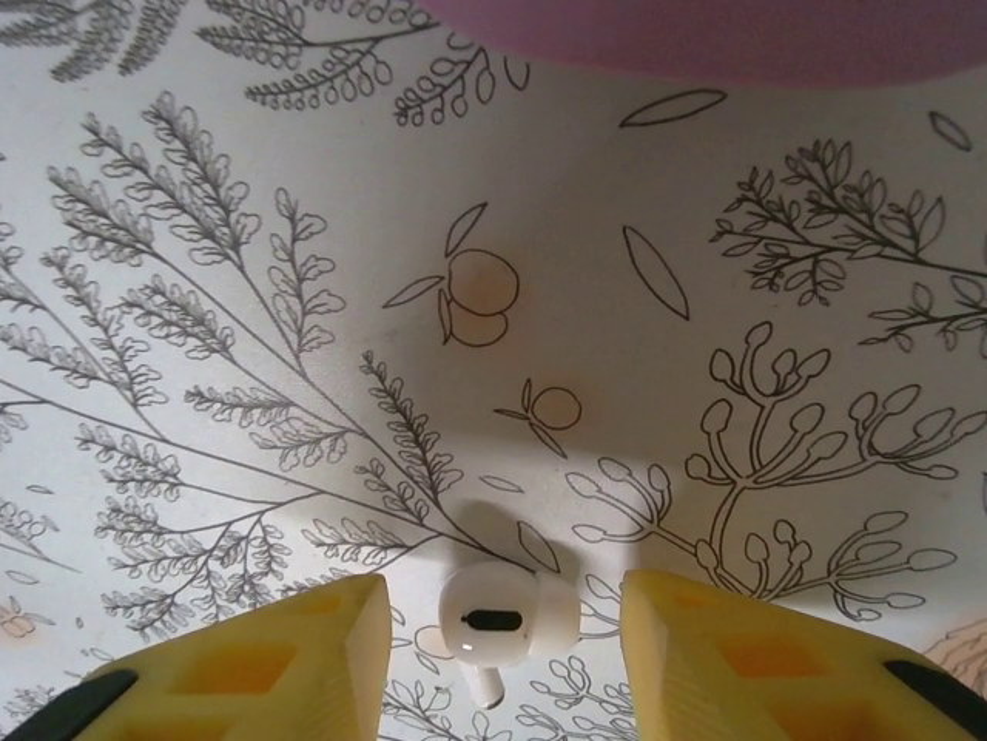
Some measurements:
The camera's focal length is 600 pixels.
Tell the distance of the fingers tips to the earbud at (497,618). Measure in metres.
0.010 metres.

